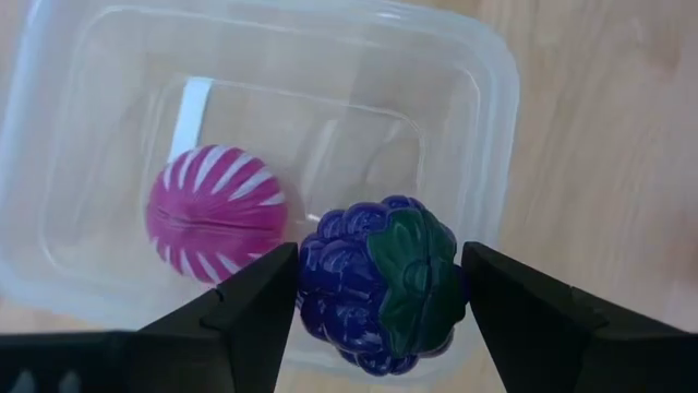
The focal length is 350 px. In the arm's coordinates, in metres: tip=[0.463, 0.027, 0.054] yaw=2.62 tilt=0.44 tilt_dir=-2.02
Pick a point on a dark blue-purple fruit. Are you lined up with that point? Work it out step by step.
Dark blue-purple fruit: at (380, 284)
Where the gripper would land: (384, 261)
Error right in the image ≈ -0.002 m
Error up in the image ≈ -0.005 m
Image right, in the arm's axes = (cos(yaw), sin(yaw)) = (cos(2.62), sin(2.62)) = (-0.867, 0.498)
Image up, in the arm's axes = (-sin(yaw), cos(yaw)) = (-0.498, -0.867)
Move = error right * image right + error up * image up = -0.002 * (-0.867, 0.498) + (-0.005) * (-0.498, -0.867) = (0.004, 0.003) m
Target = tip + move = (0.463, 0.027) + (0.004, 0.003) = (0.467, 0.030) m
Length of the move = sqrt(0.004^2 + 0.003^2) = 0.005 m
Lined up (within 0.02 m)? 0.005 < 0.02, so yes
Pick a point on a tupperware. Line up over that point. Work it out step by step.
Tupperware: at (479, 130)
Where the gripper would land: (384, 261)
Error right in the image ≈ 0.047 m
Error up in the image ≈ 0.056 m
Image right, in the arm's axes = (cos(yaw), sin(yaw)) = (cos(2.62), sin(2.62)) = (-0.867, 0.498)
Image up, in the arm's axes = (-sin(yaw), cos(yaw)) = (-0.498, -0.867)
Move = error right * image right + error up * image up = 0.047 * (-0.867, 0.498) + 0.056 * (-0.498, -0.867) = (-0.069, -0.025) m
Target = tip + move = (0.463, 0.027) + (-0.069, -0.025) = (0.394, 0.002) m
Length of the move = sqrt((-0.069)^2 + (-0.025)^2) = 0.073 m
Lined up to begin with (within 0.02 m)? 0.073 >= 0.02, so no
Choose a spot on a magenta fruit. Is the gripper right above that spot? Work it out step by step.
Magenta fruit: at (216, 215)
Where the gripper would land: (384, 261)
Error right in the image ≈ -0.065 m
Error up in the image ≈ 0.015 m
Image right, in the arm's axes = (cos(yaw), sin(yaw)) = (cos(2.62), sin(2.62)) = (-0.867, 0.498)
Image up, in the arm's axes = (-sin(yaw), cos(yaw)) = (-0.498, -0.867)
Move = error right * image right + error up * image up = -0.065 * (-0.867, 0.498) + 0.015 * (-0.498, -0.867) = (0.049, -0.045) m
Target = tip + move = (0.463, 0.027) + (0.049, -0.045) = (0.512, -0.018) m
Length of the move = sqrt(0.049^2 + (-0.045)^2) = 0.067 m
Lined up (within 0.02 m)? 0.067 >= 0.02, so no
